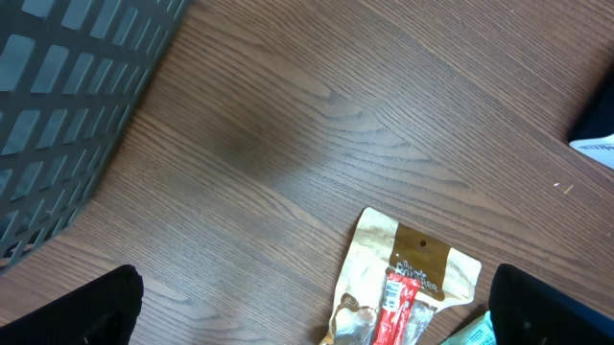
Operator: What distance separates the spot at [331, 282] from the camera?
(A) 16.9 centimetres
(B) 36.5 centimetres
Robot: B
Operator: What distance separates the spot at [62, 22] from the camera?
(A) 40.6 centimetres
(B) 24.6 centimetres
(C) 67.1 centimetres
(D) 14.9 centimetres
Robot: D
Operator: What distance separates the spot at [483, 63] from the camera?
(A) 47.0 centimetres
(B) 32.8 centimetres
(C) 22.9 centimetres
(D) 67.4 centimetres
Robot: B
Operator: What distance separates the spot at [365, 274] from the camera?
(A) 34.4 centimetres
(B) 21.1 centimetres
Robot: A
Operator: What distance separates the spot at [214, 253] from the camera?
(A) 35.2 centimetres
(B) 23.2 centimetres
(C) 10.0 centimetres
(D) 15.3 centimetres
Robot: A
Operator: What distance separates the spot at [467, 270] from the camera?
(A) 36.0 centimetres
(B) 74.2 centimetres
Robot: A
